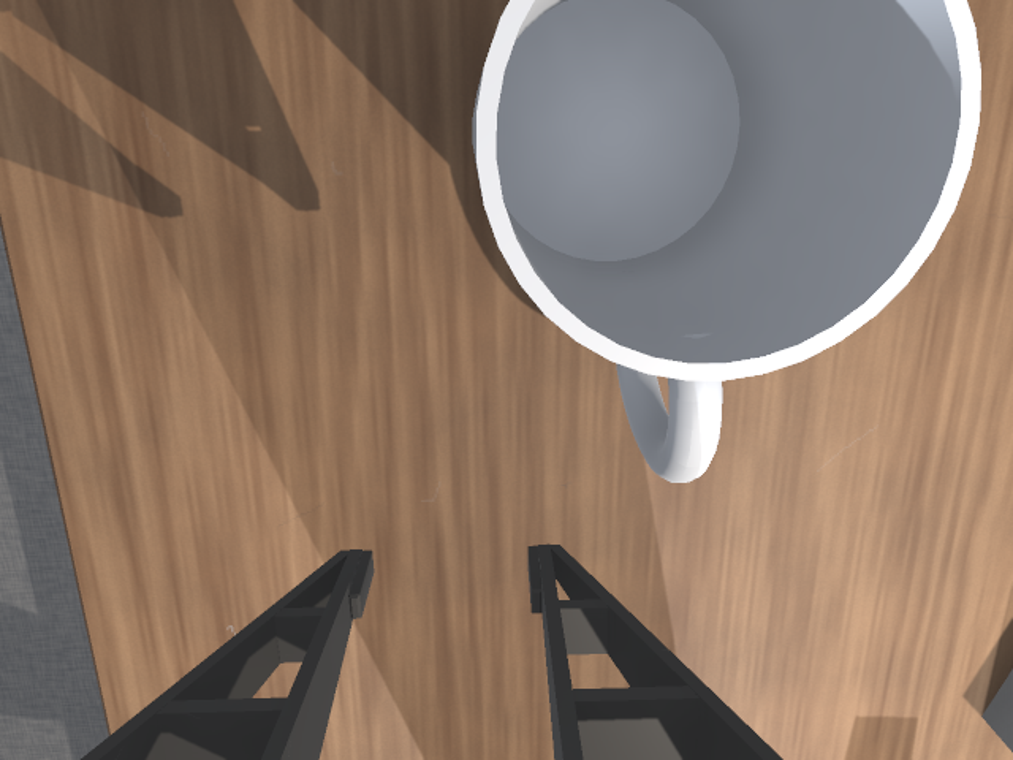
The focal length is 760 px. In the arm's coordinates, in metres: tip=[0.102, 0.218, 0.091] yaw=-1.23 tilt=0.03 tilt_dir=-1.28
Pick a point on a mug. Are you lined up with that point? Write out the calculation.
Mug: at (720, 181)
Going straight down, the gripper lands at: (458, 379)
Error right in the image ≈ 0.075 m
Error up in the image ≈ 0.057 m
Image right, in the arm's axes = (cos(yaw), sin(yaw)) = (cos(-1.23), sin(-1.23)) = (0.334, -0.942)
Image up, in the arm's axes = (-sin(yaw), cos(yaw)) = (0.942, 0.334)
Move = error right × image right + error up × image up = 0.075 × (0.334, -0.942) + 0.057 × (0.942, 0.334) = (0.079, -0.052) m
New position = tip + move = (0.102, 0.218) + (0.079, -0.052) = (0.181, 0.166) m
Length of the move = √(0.079² + (-0.052)²) = 0.095 m
Lined up (within 0.02 m)? 0.095 ≥ 0.02, so no
